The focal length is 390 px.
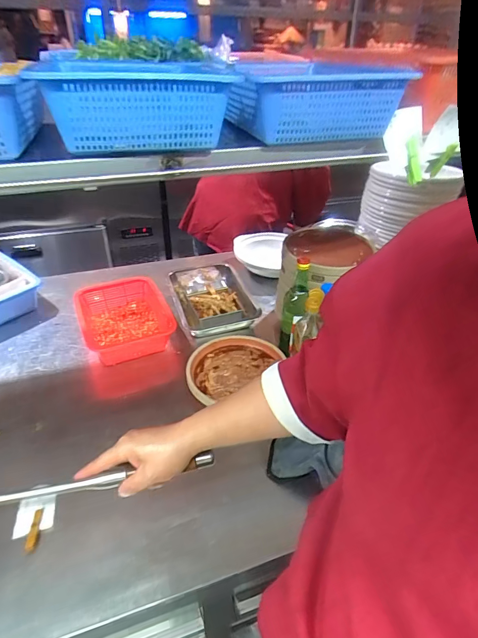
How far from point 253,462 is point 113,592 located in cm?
28.7

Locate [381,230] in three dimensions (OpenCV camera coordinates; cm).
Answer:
(53.1, -32.9, 146.1)

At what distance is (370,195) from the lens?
1439mm

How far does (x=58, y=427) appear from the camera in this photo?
2.553ft

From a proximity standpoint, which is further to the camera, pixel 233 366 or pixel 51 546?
pixel 233 366

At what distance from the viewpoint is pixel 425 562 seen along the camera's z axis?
223 mm

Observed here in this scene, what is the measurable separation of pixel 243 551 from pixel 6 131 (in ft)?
2.096

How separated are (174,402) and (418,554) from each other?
70.9cm

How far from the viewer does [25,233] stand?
2.208 m

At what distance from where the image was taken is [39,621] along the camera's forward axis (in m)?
0.528

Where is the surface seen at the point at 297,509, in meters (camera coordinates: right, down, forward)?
(0.098, 0.318, 0.653)

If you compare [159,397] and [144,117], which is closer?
[144,117]

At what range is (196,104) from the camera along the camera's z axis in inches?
16.79

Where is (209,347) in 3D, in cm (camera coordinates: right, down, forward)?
(-7.1, 6.9, 94.1)

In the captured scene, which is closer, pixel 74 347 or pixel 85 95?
pixel 85 95

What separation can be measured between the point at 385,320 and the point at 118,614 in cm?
54.6

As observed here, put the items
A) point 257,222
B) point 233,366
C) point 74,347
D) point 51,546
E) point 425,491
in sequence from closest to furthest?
point 425,491
point 51,546
point 233,366
point 74,347
point 257,222

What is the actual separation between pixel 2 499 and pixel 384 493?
0.473 m

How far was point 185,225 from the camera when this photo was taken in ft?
5.612

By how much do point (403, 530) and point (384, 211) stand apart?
1.374 m

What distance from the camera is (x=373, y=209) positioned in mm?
1446

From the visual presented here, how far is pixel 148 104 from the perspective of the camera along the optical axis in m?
0.411

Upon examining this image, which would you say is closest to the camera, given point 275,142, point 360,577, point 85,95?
point 360,577
